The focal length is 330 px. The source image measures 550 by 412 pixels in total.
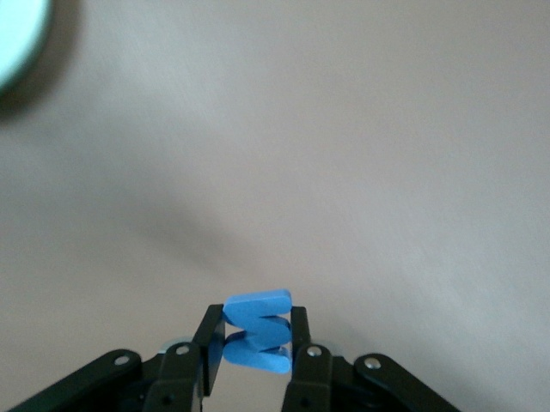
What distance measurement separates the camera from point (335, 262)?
0.27 meters

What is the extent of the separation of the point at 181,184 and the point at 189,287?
0.08 metres

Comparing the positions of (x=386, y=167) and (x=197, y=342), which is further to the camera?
(x=386, y=167)

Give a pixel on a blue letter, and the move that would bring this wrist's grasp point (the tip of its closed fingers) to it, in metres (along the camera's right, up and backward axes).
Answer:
[256, 330], offset (0.001, 0.007, 0.012)

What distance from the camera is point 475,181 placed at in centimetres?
26.3

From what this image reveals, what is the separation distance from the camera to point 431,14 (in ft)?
0.85

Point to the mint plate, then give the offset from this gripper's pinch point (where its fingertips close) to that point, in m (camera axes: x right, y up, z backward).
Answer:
(17, 34), offset (-0.187, 0.195, -0.087)

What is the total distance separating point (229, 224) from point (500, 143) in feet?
0.74

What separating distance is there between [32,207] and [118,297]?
0.330ft

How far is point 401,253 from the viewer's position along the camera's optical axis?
0.27 meters

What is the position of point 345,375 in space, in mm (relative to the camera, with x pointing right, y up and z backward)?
(23, -56, -112)

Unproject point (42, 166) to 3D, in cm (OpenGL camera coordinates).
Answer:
(-18.9, 3.5, -26.5)

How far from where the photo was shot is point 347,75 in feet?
0.86

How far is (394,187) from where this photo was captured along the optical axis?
264mm

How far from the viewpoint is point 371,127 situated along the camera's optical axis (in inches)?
10.33

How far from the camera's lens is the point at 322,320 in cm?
26.9

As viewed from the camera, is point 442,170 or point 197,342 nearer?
point 197,342

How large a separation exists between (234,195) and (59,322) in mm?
178
